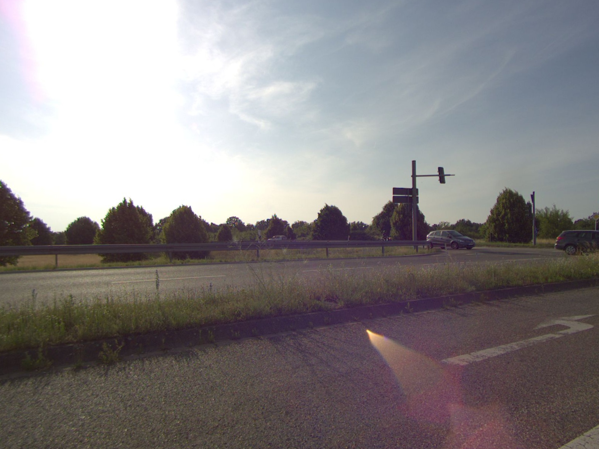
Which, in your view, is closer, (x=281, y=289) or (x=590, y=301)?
(x=281, y=289)

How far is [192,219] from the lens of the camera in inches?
1817

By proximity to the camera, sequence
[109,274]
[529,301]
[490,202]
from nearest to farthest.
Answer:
1. [529,301]
2. [109,274]
3. [490,202]

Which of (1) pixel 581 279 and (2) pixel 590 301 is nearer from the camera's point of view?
(2) pixel 590 301

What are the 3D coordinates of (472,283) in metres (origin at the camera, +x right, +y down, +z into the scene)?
(3.90, 1.28, 8.60)

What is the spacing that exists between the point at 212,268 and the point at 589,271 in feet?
37.7

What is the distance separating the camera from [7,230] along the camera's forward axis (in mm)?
20098

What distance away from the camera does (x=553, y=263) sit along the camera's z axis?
11.0m

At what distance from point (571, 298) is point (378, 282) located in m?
4.22

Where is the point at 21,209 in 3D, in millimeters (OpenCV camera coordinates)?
(-15760, -839, 20774)

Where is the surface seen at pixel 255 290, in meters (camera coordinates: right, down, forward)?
(-0.80, 1.16, 6.81)

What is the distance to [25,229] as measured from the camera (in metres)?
21.3

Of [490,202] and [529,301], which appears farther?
[490,202]

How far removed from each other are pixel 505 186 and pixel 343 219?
27.6 m

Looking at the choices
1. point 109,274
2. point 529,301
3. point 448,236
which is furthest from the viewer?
point 448,236

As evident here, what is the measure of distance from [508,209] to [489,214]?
276 cm

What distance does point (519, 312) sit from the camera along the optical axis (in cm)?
680

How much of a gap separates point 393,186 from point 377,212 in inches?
1810

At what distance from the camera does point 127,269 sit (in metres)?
11.3

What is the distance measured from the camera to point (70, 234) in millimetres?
75234

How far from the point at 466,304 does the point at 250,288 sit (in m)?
4.23

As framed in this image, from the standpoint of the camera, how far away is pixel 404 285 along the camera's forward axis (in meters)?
7.84

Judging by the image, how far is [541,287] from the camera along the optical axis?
31.0 feet
